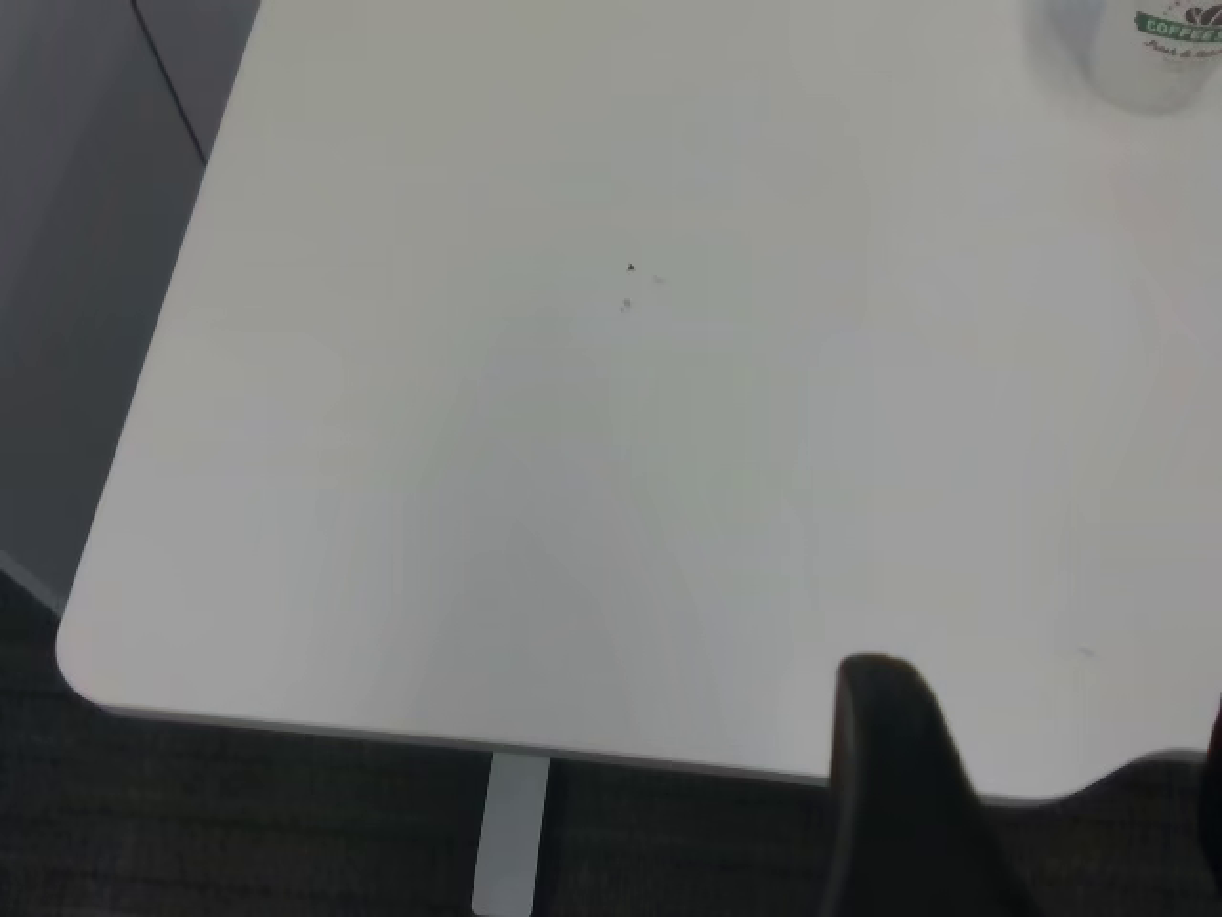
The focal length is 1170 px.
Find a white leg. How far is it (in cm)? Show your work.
Location: (503, 864)
Endpoints: (481, 833), (540, 840)
Apparent span = √((540 - 481)² + (840 - 833)²) = 59 px
Actual span ≈ 6.2 cm
Distance = focal length · actual span / apparent span = 1170 · 6.2 / 59 = 122.9 cm
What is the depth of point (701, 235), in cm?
57.3
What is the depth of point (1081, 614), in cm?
48.8
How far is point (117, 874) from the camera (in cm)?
123.8
